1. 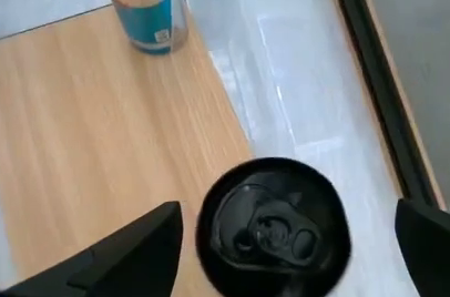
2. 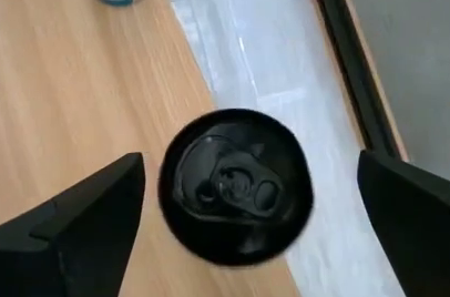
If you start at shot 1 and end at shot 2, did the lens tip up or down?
down
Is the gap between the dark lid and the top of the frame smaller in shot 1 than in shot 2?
no
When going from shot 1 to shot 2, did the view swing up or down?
down
